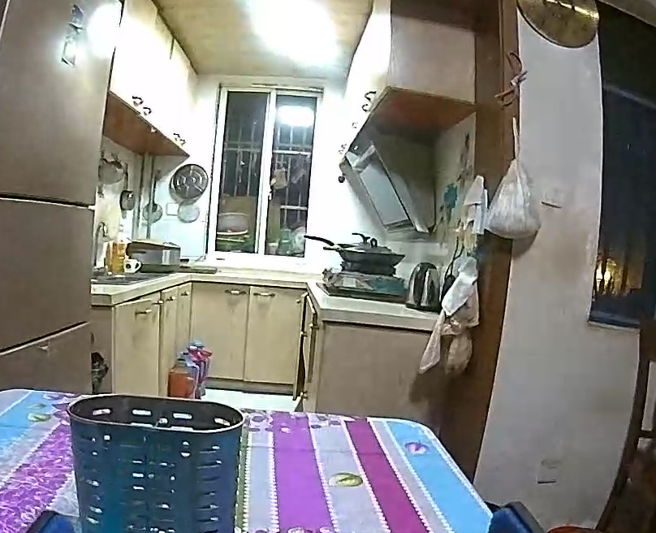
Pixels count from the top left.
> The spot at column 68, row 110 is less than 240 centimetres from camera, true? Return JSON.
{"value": true}
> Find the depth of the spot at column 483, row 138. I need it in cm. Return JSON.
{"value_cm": 176.4}
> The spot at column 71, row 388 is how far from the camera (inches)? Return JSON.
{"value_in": 50.0}
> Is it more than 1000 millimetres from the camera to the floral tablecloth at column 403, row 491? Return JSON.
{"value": false}
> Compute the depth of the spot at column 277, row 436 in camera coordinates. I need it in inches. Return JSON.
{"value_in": 28.0}
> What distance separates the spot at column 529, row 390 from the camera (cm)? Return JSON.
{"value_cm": 161.4}
